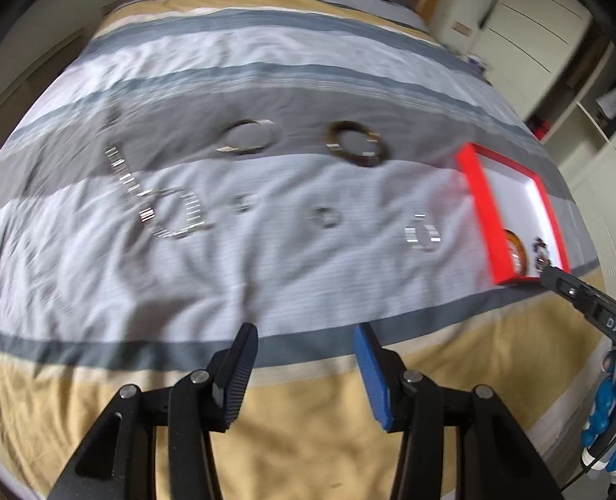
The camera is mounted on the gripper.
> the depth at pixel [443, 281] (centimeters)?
about 22.5cm
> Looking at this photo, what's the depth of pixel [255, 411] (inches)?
about 5.9in
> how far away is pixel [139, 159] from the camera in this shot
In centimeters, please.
about 22.6cm
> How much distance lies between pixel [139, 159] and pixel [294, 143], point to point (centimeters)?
about 18.1cm
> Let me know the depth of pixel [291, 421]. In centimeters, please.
about 15.0cm
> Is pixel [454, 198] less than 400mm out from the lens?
yes
